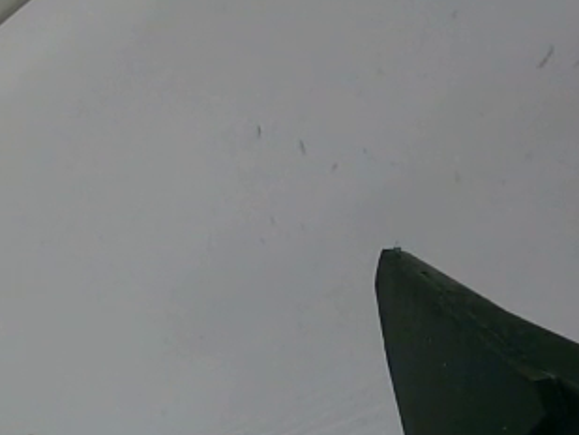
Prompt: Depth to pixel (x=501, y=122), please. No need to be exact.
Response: 41 cm from the camera.

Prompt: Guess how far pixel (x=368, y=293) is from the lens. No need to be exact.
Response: 42 cm.

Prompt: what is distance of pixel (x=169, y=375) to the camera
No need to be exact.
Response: 46 cm.

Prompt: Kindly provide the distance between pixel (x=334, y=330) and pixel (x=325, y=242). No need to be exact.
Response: Around 5 cm, point to point.

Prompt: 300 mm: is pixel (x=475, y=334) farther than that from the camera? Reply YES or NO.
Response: NO

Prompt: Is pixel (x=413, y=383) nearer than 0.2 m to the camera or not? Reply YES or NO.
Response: YES

